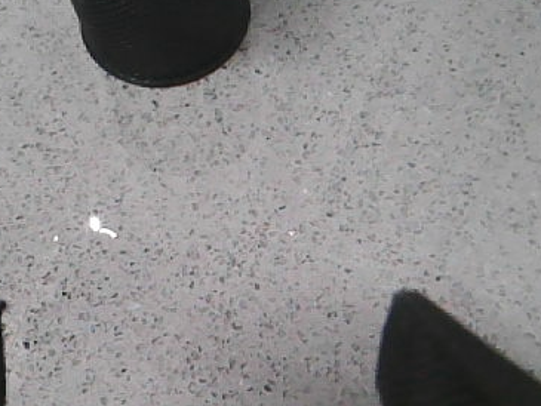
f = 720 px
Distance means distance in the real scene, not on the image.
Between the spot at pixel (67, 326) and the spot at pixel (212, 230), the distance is 7.0 centimeters.
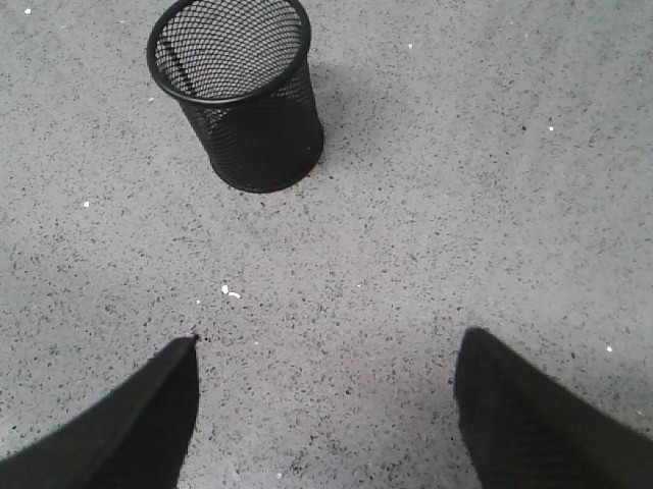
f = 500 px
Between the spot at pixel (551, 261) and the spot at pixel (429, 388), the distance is 10.4 centimeters.
